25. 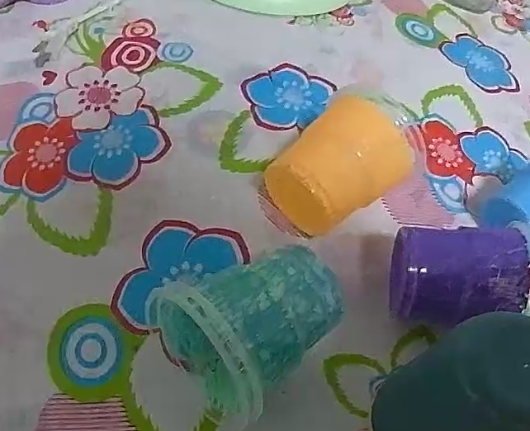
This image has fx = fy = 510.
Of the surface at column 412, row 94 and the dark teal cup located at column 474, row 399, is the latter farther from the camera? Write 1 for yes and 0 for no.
0
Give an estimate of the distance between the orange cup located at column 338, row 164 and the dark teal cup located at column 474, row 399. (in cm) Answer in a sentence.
The estimated distance from the dark teal cup located at column 474, row 399 to the orange cup located at column 338, row 164 is 15.8 cm.
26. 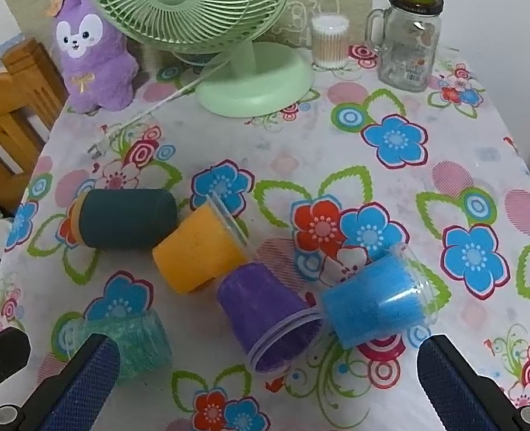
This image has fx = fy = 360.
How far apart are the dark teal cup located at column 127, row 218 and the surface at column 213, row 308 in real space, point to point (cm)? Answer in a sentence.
From the dark teal cup located at column 127, row 218 to the surface at column 213, row 308 it is 12.5 cm.
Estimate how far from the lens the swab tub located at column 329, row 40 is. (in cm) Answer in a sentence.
The swab tub located at column 329, row 40 sits 46.9 cm from the camera.
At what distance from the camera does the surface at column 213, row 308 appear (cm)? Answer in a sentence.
Looking through the camera, the surface at column 213, row 308 is about 33.4 cm away.
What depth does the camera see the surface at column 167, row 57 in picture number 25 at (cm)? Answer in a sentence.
Seen from the camera, the surface at column 167, row 57 in picture number 25 lies at a depth of 40.5 cm.
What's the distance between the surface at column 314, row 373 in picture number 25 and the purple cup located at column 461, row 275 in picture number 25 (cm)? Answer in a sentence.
Measured point to point, the surface at column 314, row 373 in picture number 25 and the purple cup located at column 461, row 275 in picture number 25 are 9.9 cm apart.
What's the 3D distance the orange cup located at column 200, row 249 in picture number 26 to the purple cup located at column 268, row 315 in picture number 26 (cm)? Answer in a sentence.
Going straight from the orange cup located at column 200, row 249 in picture number 26 to the purple cup located at column 268, row 315 in picture number 26 covers 8.8 cm.
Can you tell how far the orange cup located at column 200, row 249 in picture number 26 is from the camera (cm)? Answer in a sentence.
The range from the camera to the orange cup located at column 200, row 249 in picture number 26 is 30.5 cm.
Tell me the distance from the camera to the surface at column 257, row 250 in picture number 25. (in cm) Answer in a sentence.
The camera sees the surface at column 257, row 250 in picture number 25 at a depth of 31.2 cm.
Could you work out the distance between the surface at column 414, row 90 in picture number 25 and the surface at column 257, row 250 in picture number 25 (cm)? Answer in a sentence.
Measured point to point, the surface at column 414, row 90 in picture number 25 and the surface at column 257, row 250 in picture number 25 are 21.9 cm apart.
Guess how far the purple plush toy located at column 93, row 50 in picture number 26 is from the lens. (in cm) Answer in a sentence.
The range from the camera to the purple plush toy located at column 93, row 50 in picture number 26 is 44.7 cm.
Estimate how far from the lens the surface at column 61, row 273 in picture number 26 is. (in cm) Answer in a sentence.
The surface at column 61, row 273 in picture number 26 has a depth from the camera of 37.8 cm.
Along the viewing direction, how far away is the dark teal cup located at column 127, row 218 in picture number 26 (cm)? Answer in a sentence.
The range from the camera to the dark teal cup located at column 127, row 218 in picture number 26 is 34.7 cm.
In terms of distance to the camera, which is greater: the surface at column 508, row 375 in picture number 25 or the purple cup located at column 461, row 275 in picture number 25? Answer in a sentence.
Of the surface at column 508, row 375 in picture number 25 and the purple cup located at column 461, row 275 in picture number 25, the more distant from the viewpoint is the purple cup located at column 461, row 275 in picture number 25.
